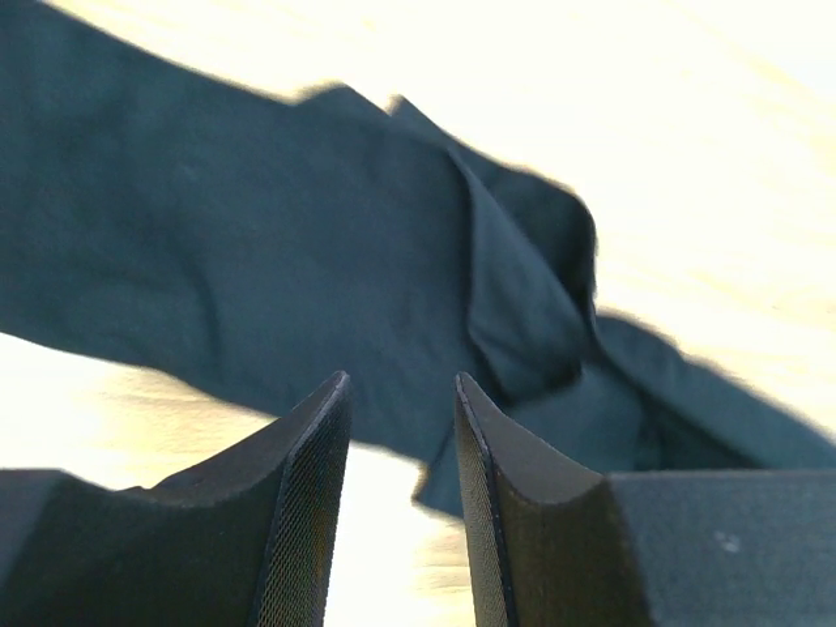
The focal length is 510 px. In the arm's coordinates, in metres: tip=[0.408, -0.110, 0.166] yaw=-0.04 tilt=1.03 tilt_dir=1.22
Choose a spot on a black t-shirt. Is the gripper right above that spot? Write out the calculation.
Black t-shirt: pixel (261, 263)
Where the gripper would land: (284, 373)
Gap right in the image ≈ -0.014 m
Gap up in the image ≈ 0.059 m
Image right, in the arm's axes = (cos(yaw), sin(yaw)) = (cos(-0.04), sin(-0.04)) = (0.999, -0.040)
Image up, in the arm's axes = (-sin(yaw), cos(yaw)) = (0.040, 0.999)
Move = gap right × image right + gap up × image up = -0.014 × (0.999, -0.040) + 0.059 × (0.040, 0.999) = (-0.012, 0.060) m
New position = tip + move = (0.408, -0.110) + (-0.012, 0.060) = (0.396, -0.050) m
Length of the move = √((-0.012)² + 0.060²) = 0.061 m
Lined up (within 0.02 m)? 0.061 ≥ 0.02, so no
